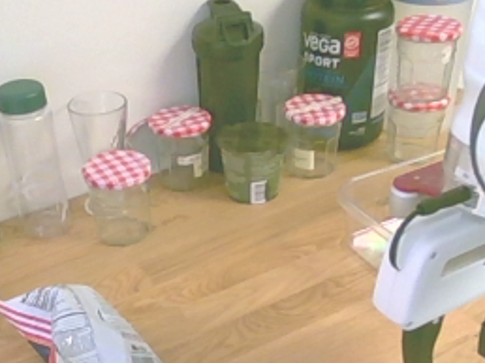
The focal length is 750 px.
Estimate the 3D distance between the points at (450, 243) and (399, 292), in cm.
4.7
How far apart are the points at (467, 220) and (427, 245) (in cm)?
3.9
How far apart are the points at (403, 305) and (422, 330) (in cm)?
6.0
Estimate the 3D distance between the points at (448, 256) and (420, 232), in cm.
3.2
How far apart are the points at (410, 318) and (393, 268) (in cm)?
3.9
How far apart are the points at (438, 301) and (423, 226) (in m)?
0.063
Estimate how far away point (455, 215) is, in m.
0.517
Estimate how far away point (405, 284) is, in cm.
51.2
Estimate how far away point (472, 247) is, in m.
0.527
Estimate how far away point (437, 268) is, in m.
0.512
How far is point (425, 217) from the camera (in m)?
0.500
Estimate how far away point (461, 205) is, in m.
0.518
